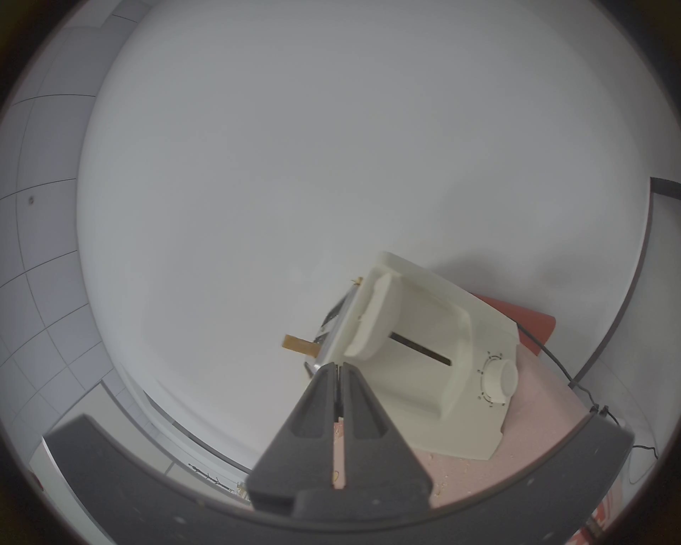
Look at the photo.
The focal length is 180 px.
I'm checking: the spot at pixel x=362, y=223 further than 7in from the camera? Yes.
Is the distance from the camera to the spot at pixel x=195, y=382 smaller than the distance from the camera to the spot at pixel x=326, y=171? No.
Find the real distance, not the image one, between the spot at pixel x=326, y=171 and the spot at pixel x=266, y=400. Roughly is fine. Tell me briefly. They're about 24in apart.
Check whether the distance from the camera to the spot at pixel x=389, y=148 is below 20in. Yes.
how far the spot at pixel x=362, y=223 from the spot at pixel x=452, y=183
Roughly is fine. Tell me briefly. Around 6in.
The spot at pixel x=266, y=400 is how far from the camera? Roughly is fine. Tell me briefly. It's roughly 19in from the lens.
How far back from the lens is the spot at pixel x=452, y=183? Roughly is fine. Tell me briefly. Maybe 9in.
